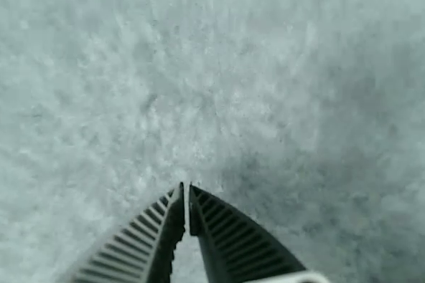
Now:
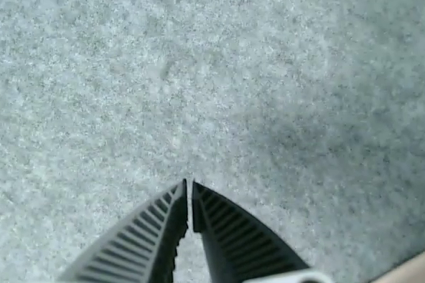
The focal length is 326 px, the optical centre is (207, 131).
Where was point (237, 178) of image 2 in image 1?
hidden
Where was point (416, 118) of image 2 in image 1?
[396, 212]
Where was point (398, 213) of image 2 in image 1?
out of view
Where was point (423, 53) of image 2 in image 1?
[414, 146]
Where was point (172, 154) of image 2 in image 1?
[134, 197]
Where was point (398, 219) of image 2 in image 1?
out of view
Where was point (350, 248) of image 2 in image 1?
out of view
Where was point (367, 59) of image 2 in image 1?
[358, 141]
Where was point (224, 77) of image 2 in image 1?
[209, 126]
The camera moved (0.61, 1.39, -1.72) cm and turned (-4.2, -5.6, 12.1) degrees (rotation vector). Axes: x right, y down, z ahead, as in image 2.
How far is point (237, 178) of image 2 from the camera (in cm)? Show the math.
In image 1: hidden, so can't triangulate
Depth by eye ≈ 18.9 cm
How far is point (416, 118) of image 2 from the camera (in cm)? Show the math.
In image 1: (396, 212)
Lens distortion: small
Corrected for the turn = (396, 212) rotated by (4.2, 5.6, -12.1) degrees = (450, 145)
Shift in x = 450 - 416 = 34 px
Pixels from centre = 450 - 207 = 243 px
Depth = (focal length · move right - pixels from centre · move ahead) / shift = (326 · 0.61 - 243 · (-1.72)) / 34 = (198.86 - (-417.96)) / 34 = 616.82 / 34 = 18.1 cm
